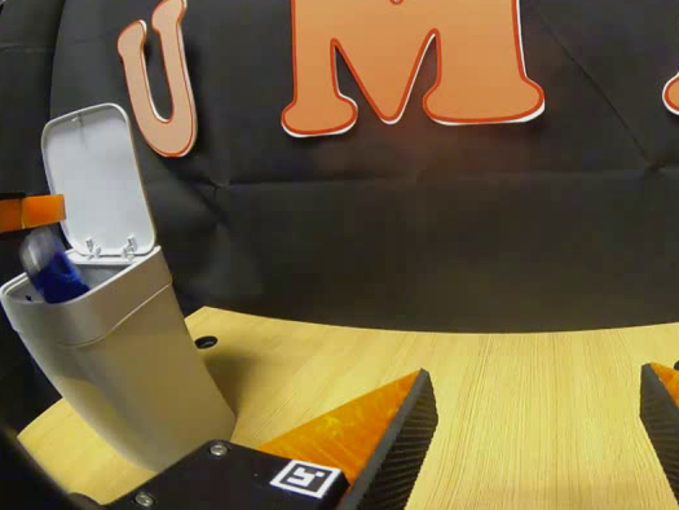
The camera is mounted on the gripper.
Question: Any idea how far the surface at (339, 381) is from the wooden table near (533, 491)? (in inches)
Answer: 12.6 inches

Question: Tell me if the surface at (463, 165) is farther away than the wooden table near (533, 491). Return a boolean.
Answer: true

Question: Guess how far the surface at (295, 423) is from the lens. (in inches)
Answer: 20.3 inches

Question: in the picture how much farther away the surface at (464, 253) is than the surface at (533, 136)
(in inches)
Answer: 4.8 inches

